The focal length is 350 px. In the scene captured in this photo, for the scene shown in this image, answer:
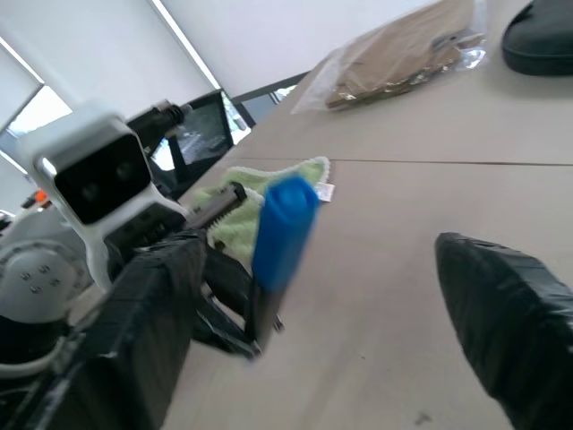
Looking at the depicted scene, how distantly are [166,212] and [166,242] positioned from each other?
0.09 metres

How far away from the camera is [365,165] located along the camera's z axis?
1.270ft

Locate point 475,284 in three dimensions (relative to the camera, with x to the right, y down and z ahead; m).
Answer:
(0.044, 0.016, 0.079)

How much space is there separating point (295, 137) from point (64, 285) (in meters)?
0.40

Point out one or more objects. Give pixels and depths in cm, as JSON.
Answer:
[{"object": "cap", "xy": [285, 224], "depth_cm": 10.1}]

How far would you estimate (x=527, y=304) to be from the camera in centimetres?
6.3

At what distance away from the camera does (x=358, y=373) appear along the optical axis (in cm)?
21.9

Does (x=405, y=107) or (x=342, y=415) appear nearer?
(x=342, y=415)

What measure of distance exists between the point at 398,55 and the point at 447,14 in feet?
0.25

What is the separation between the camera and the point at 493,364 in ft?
0.24

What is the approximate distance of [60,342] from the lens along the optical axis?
10.25 inches

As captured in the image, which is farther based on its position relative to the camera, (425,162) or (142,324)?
(425,162)

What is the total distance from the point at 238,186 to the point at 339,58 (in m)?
0.46

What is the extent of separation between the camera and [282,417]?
0.742ft

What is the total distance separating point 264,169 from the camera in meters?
0.55

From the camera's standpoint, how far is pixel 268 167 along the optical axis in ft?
1.79

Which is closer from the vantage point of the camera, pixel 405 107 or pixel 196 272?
pixel 196 272

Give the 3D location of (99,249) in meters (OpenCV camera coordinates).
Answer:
(-0.091, 0.017, 0.175)
